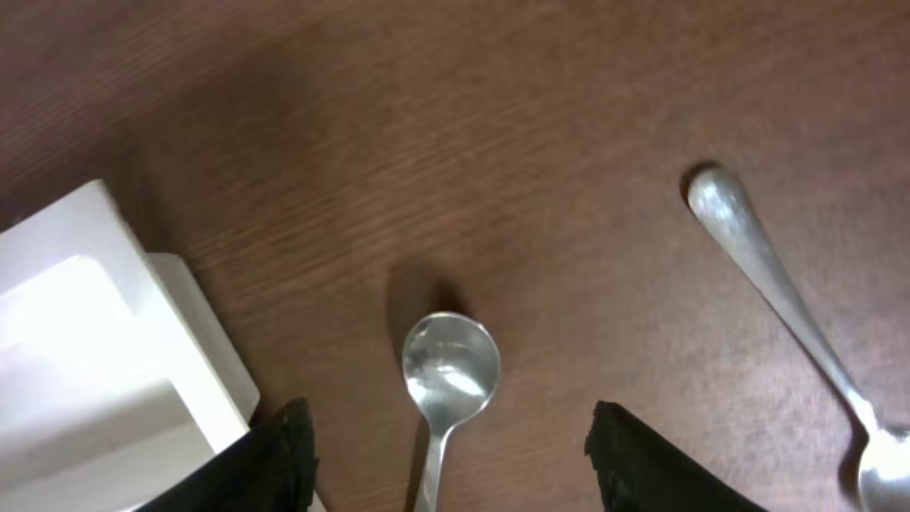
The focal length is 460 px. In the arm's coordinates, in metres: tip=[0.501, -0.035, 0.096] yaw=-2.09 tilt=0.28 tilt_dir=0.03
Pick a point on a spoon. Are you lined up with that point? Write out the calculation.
Spoon: at (718, 199)
Going straight down, the gripper lands at: (487, 290)
Gap right in the image ≈ 0.087 m
Gap up in the image ≈ 0.041 m
Image right, in the arm's axes = (cos(yaw), sin(yaw)) = (cos(-2.09), sin(-2.09)) = (-0.496, -0.868)
Image up, in the arm's axes = (-sin(yaw), cos(yaw)) = (0.868, -0.496)
Move = gap right · image right + gap up · image up = 0.087 · (-0.496, -0.868) + 0.041 · (0.868, -0.496) = (-0.008, -0.096) m
Target = tip + move = (0.501, -0.035) + (-0.008, -0.096) = (0.493, -0.131) m
Length of the move = √((-0.008)² + (-0.096)²) = 0.096 m
Lined up (within 0.02 m)? 0.096 ≥ 0.02, so no
